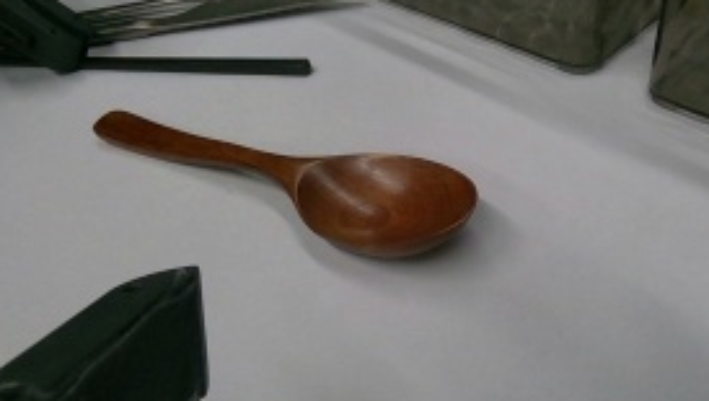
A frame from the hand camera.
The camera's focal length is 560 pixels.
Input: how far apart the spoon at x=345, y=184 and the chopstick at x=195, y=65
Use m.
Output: Roughly 0.142 meters in a straight line.
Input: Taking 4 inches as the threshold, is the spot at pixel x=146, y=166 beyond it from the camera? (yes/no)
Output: yes
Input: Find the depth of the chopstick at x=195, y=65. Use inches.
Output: Roughly 11.5 inches from the viewpoint.
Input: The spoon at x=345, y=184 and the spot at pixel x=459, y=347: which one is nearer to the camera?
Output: the spot at pixel x=459, y=347
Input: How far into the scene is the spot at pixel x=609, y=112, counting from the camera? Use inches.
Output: 7.8 inches.
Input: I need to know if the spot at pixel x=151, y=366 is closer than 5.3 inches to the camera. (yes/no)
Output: yes
